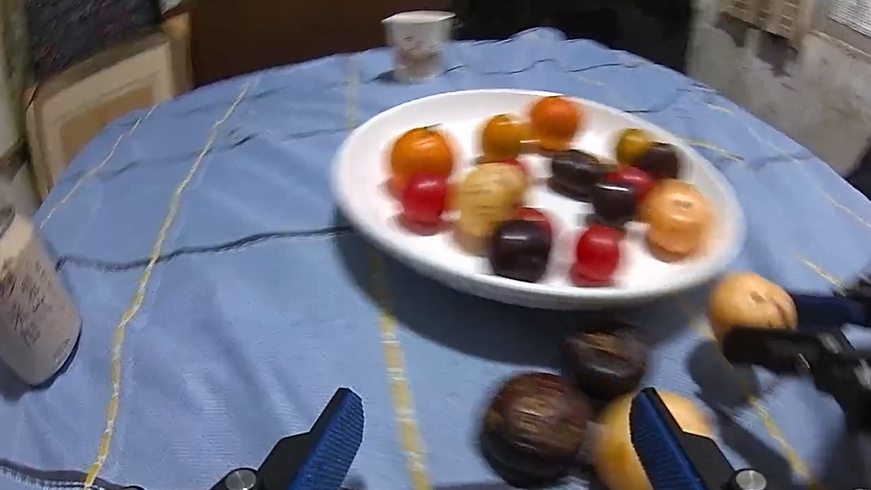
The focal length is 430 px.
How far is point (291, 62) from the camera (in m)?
1.052
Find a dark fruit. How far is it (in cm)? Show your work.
Pixel: (518, 243)
Edge pixels: (514, 279), (524, 219)
Span in pixels = sqrt((524 - 514)^2 + (279 - 219)^2) = 61 px
Actual span ≈ 2.6 cm
Depth = focal length * actual span / span in pixels = 430 * 2.6 / 61 = 18.3 cm
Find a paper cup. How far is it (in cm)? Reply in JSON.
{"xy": [418, 37], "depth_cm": 42.3}
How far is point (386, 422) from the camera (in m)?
0.160
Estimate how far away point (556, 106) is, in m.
0.304
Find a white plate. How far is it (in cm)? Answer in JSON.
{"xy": [360, 168], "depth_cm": 24.6}
